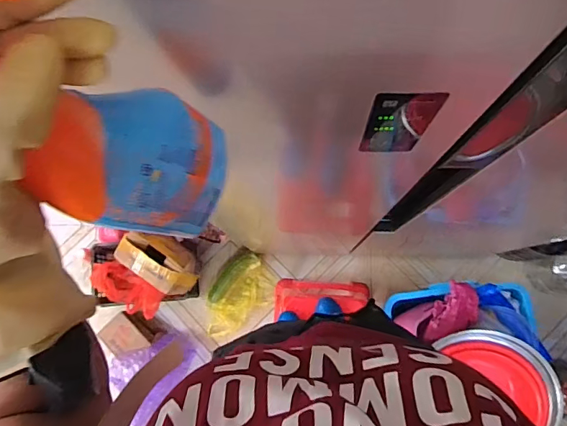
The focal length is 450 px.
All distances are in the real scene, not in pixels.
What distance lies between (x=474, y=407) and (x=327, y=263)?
5.607ft

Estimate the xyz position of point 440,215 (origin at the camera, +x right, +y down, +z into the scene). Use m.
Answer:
(0.621, 0.010, 1.776)

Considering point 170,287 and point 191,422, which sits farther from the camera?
point 170,287

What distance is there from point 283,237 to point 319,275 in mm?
271

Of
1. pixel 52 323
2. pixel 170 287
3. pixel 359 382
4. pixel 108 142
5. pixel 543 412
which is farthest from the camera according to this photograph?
pixel 170 287

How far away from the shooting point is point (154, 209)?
289 mm

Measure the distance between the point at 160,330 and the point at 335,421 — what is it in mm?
1762

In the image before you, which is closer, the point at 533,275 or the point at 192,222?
the point at 192,222

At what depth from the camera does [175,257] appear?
1564 millimetres

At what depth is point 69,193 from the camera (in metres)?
0.23

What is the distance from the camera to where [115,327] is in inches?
72.75

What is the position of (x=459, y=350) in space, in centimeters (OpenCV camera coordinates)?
(51.5, 40.3, 131.6)

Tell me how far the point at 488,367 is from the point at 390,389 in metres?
1.21

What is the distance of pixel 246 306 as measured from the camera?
1.93 metres

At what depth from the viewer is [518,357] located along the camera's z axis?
1.29m

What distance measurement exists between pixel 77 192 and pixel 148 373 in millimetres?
214

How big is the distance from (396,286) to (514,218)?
1.811ft

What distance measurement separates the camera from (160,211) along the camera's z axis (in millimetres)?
299

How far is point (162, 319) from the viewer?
187.4 cm

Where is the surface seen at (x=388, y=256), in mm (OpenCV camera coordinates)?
(452, 187, 1928)

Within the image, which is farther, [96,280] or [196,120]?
[96,280]

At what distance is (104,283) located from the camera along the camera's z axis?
5.536 feet

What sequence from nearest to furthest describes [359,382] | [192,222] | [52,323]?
1. [52,323]
2. [359,382]
3. [192,222]
